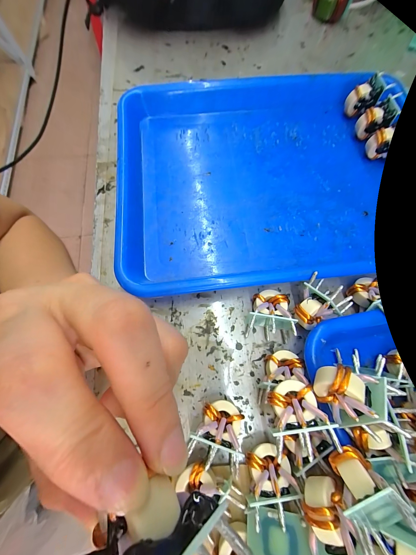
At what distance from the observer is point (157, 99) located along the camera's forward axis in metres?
0.258

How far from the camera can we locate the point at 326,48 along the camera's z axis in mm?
323

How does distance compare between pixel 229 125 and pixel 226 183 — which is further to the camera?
pixel 229 125

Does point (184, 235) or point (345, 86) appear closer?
point (184, 235)

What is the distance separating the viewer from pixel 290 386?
151mm

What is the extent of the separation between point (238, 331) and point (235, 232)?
0.325 ft

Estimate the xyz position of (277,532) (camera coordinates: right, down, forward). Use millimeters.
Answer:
(43, 157, 136)

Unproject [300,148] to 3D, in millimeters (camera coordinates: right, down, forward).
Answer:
(109, -154, 261)

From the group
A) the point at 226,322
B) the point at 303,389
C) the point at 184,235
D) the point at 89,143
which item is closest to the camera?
the point at 303,389

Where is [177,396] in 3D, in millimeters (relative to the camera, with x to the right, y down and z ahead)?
(-25, 99, 182)

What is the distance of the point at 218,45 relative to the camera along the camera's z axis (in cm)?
32.1

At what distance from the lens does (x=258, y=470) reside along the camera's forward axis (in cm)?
15.3

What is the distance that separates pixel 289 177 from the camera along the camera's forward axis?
24.9cm

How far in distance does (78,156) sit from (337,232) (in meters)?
1.610

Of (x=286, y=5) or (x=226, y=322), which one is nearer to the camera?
(x=226, y=322)

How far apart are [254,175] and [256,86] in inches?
4.28

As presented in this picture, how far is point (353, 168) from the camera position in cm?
25.4

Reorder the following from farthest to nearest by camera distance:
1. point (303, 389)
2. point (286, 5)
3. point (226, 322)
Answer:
1. point (286, 5)
2. point (226, 322)
3. point (303, 389)

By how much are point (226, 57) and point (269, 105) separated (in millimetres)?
122

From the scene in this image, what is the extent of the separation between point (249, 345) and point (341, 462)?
0.092 m

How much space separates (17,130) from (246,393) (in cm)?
202.4

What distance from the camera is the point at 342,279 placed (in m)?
0.212

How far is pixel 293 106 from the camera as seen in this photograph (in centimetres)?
27.0
